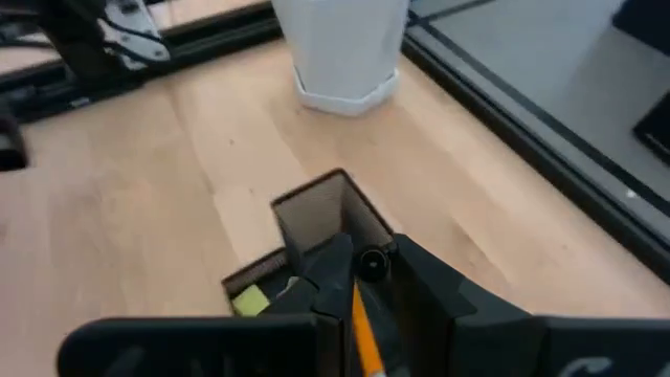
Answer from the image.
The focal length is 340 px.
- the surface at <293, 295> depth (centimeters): 6.6
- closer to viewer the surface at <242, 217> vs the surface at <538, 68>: surface at <242, 217>
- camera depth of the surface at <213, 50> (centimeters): 44.3
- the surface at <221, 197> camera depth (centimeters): 32.8
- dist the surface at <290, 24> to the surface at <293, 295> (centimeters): 31.9
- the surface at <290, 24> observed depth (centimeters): 32.6
